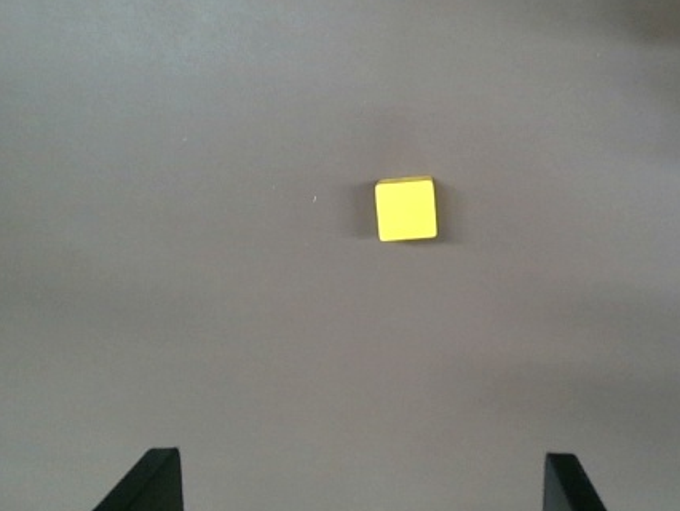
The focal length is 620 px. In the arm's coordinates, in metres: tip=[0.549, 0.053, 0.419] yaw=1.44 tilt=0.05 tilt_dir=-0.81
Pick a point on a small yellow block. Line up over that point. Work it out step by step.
Small yellow block: at (407, 208)
Going straight down, the gripper lands at: (407, 241)
Gap right in the image ~ 0.001 m
Gap up in the image ~ 0.029 m
Image right, in the arm's axes = (cos(yaw), sin(yaw)) = (cos(1.44), sin(1.44)) = (0.130, 0.991)
Image up, in the arm's axes = (-sin(yaw), cos(yaw)) = (-0.991, 0.130)
Move = gap right * image right + gap up * image up = 0.001 * (0.130, 0.991) + 0.029 * (-0.991, 0.130) = (-0.029, 0.005) m
Goal = tip + move = (0.549, 0.053) + (-0.029, 0.005) = (0.520, 0.058) m
Distance to move = sqrt((-0.029)**2 + 0.005**2) = 0.029 m
Lined up before the move (within 0.02 m)? 0.029 >= 0.02, so no
